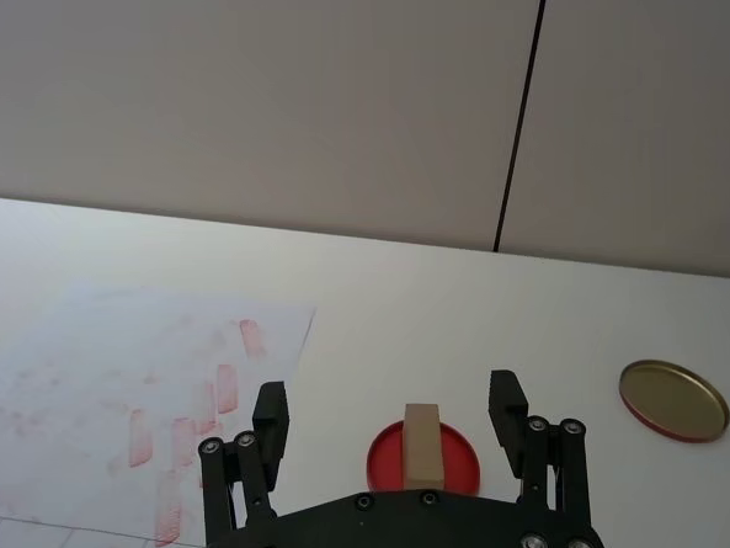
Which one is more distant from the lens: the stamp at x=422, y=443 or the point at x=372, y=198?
point at x=372, y=198
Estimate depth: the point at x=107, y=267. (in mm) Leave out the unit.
426
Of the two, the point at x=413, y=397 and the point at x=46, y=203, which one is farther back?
point at x=46, y=203
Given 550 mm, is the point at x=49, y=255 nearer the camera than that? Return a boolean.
True
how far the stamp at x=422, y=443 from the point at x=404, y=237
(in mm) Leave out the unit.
256
